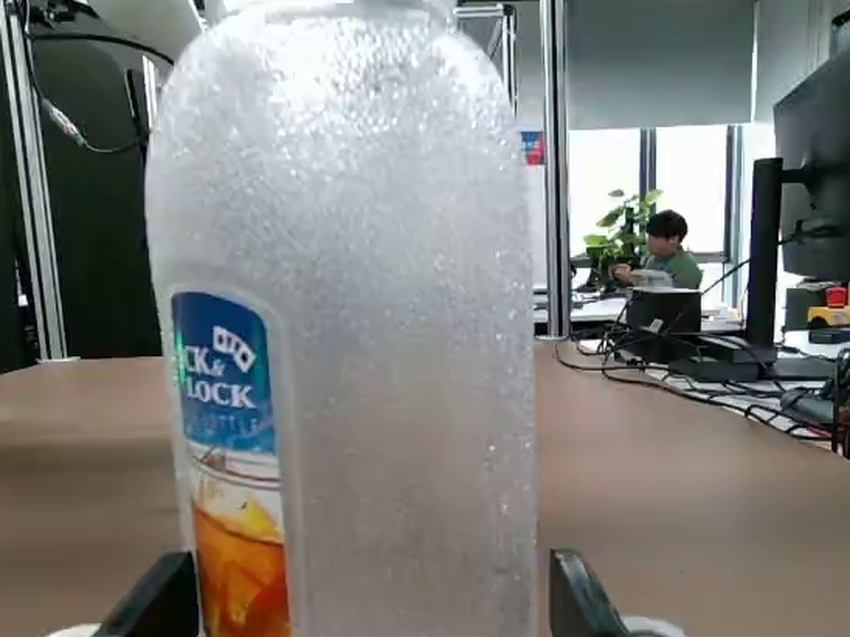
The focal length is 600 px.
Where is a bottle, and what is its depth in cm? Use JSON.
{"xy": [355, 346], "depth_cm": 11.4}
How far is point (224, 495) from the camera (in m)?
0.122
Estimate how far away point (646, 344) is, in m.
1.049
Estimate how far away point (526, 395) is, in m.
0.137
